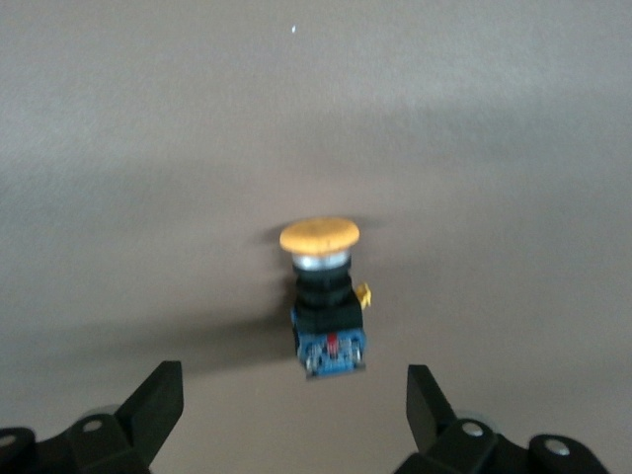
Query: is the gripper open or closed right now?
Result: Open
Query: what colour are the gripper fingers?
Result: The gripper fingers are black.
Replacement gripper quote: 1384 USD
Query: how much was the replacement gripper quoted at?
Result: 1384 USD
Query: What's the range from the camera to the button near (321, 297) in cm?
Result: 18.5 centimeters.
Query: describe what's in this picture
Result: A push-button switch with a yellow-orange mushroom cap, a black body and a blue base lies on a plain greyish surface, with two black gripper fingers at the bottom edge.
